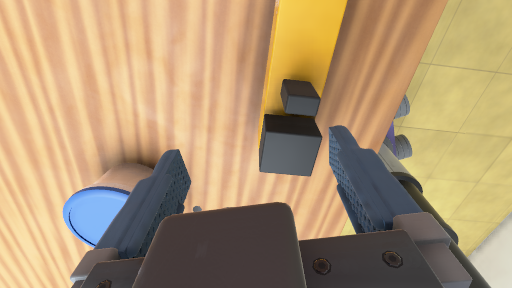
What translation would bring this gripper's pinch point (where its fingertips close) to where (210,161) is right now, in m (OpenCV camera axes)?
(-0.058, 0.015, 0.153)

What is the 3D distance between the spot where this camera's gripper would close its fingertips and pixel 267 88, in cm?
8.5

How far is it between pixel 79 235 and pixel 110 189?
8.9cm

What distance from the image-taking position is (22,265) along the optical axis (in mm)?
429

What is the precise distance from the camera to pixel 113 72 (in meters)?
0.250

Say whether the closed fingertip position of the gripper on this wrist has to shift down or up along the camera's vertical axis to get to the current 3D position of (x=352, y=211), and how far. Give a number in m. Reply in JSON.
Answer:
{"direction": "down", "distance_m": 0.025}

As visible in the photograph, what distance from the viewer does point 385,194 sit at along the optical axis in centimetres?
9.2

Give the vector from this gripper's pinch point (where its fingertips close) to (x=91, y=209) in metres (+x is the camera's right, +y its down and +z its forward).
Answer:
(-0.179, 0.063, 0.104)

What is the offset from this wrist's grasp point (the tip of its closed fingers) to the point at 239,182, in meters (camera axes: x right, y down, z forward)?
(-0.022, 0.045, 0.171)

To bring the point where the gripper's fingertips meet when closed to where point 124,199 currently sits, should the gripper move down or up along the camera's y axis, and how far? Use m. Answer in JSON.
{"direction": "down", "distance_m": 0.050}

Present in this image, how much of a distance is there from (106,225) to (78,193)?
51mm

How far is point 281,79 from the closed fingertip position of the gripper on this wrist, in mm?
89

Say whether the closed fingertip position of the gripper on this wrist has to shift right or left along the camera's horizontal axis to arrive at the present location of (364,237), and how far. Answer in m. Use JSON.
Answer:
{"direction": "right", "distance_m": 0.031}

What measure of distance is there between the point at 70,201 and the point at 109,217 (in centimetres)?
4.1

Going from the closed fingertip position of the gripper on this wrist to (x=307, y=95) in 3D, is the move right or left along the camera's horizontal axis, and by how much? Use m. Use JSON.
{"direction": "right", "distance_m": 0.040}

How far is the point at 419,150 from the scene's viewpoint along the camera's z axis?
4.141ft

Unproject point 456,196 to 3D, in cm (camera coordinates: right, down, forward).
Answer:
(119.6, 31.3, 143.6)

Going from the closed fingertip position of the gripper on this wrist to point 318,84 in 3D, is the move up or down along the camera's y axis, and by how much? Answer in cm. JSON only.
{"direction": "up", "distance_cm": 6.1}

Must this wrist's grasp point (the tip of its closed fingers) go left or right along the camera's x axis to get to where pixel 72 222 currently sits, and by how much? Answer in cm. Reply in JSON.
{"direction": "left", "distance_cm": 20.8}

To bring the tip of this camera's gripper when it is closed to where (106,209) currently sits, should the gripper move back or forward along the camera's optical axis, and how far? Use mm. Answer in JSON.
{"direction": "forward", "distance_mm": 104}
